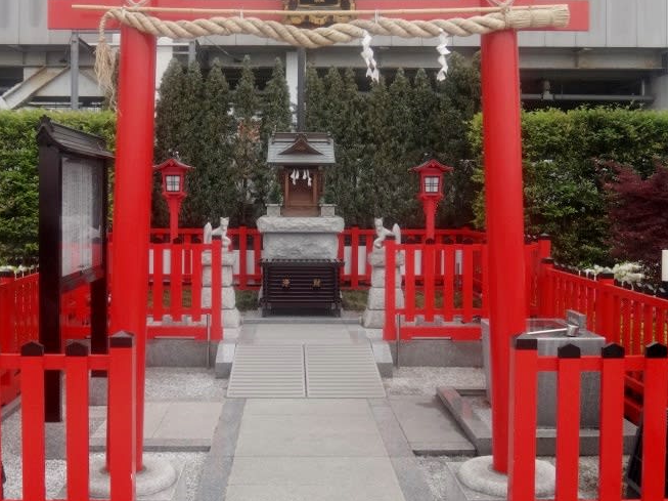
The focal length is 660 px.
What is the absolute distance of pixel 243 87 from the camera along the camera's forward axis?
14.5 m

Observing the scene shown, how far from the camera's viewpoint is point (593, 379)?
17.3ft

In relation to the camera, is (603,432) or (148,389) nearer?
(603,432)

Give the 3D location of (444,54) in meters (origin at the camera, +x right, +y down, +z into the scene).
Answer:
(0.66, -1.18, 3.98)

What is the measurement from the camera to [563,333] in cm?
527

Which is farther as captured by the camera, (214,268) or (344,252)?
(344,252)

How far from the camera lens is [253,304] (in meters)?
11.0

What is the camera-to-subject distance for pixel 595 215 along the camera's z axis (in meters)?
12.5

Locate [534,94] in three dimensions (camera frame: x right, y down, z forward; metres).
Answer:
(6.12, -4.78, 20.50)

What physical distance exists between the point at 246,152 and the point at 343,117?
229cm

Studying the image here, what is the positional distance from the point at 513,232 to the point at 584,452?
195 centimetres

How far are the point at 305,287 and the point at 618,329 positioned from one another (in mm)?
4585

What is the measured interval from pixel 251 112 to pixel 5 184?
5.30 meters

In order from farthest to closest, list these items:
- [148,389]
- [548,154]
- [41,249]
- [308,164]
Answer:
[548,154], [308,164], [148,389], [41,249]

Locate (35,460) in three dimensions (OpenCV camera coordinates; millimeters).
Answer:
(-1368, 957, 3027)

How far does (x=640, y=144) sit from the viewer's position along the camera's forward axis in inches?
490

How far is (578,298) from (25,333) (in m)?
5.41

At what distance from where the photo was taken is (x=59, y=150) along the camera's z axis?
3971 mm

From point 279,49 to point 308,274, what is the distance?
10.7m

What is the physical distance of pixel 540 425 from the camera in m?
5.13

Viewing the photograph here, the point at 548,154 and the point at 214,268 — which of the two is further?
the point at 548,154

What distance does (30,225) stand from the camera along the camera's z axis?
486 inches

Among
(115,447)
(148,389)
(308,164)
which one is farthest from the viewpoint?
(308,164)
